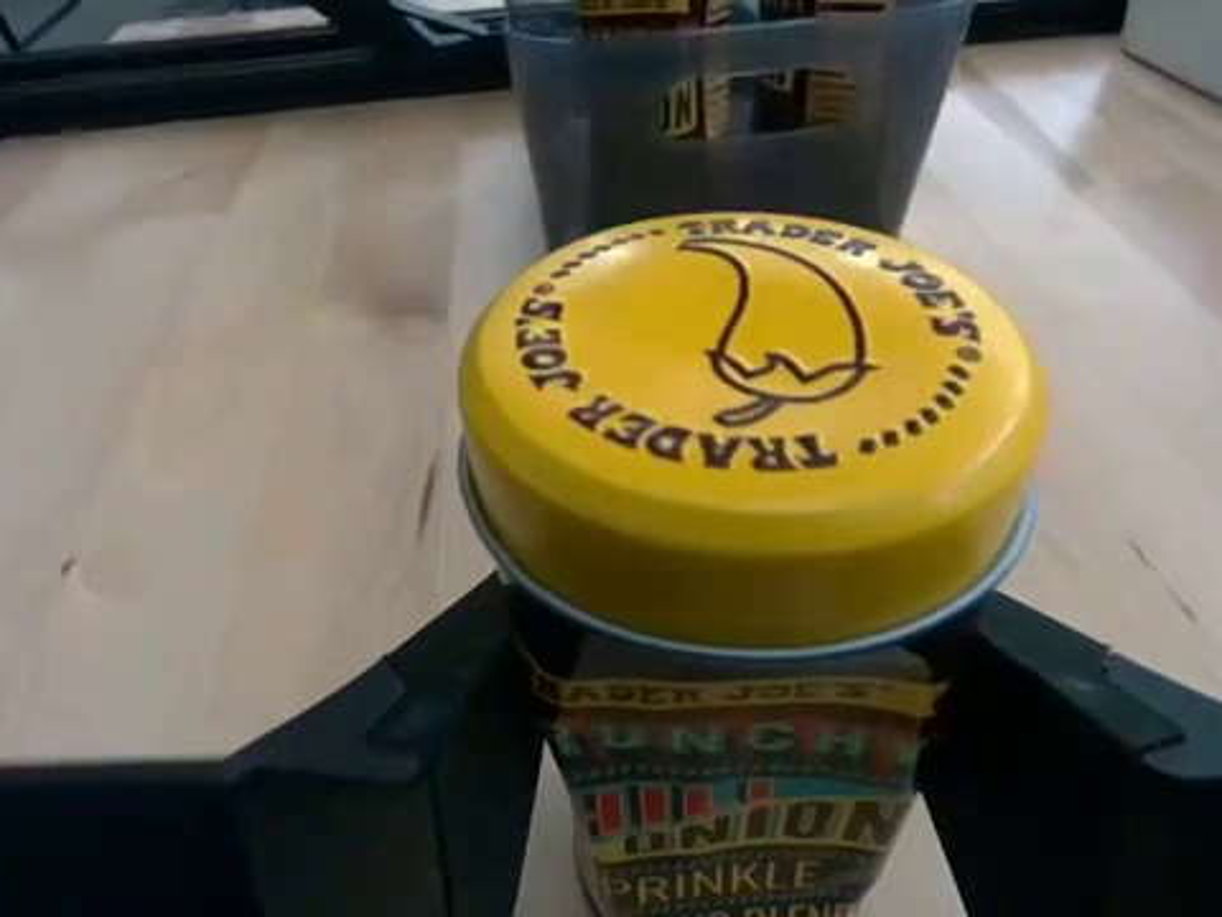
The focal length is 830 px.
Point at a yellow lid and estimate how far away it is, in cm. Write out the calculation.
Location: (752, 385)
Opposite edges: (467, 431), (1039, 431)
Apparent size = 1039 - 467 = 572 px
True size ≈ 4.2 cm
Depth = focal length × true size / apparent size = 830 × 4.2 / 572 = 6.1 cm
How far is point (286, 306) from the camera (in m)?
0.279
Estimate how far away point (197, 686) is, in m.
0.171
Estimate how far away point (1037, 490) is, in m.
0.201
